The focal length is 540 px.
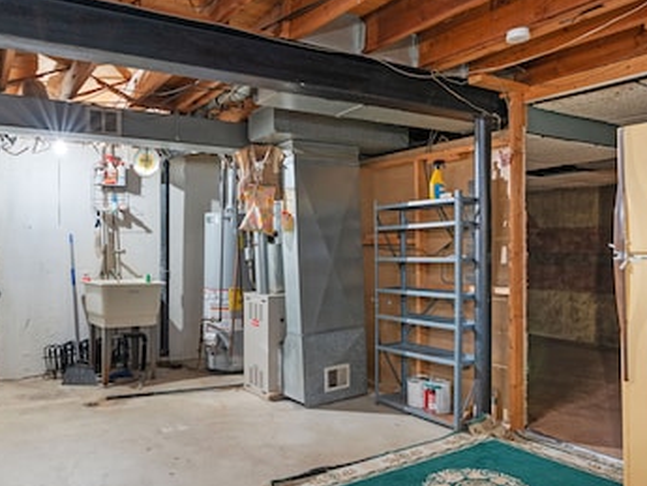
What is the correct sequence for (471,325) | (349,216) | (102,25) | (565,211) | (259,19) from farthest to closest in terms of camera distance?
(565,211) > (349,216) > (471,325) > (259,19) > (102,25)

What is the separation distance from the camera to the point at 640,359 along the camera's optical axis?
269 cm

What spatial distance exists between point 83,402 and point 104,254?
186cm

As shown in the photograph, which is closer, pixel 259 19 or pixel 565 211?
pixel 259 19

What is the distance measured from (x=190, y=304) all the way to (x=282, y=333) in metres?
1.82

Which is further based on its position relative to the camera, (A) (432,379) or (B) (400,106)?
(A) (432,379)

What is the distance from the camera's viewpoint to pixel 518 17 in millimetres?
3135

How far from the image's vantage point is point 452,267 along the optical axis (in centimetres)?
480

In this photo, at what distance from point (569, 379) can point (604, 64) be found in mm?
3391

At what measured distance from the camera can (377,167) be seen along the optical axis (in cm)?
562

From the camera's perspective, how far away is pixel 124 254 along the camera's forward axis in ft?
19.5

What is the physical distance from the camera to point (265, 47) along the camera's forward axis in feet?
9.46

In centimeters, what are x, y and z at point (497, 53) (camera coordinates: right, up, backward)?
(114, 127, -379)

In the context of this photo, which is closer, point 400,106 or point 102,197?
point 400,106

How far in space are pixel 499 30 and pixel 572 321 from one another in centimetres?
600

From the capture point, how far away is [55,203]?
220 inches

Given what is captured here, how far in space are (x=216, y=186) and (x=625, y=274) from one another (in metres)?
4.72

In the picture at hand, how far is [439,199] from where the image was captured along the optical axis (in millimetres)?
4364

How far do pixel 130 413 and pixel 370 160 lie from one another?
11.1ft

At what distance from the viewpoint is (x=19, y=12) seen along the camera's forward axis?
7.22 feet

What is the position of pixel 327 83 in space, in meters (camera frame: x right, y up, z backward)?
(0.00, 0.91, -3.12)

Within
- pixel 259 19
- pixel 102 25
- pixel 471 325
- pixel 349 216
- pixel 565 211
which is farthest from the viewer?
pixel 565 211

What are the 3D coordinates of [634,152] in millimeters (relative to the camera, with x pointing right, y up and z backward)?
(1418, 414, -2689)
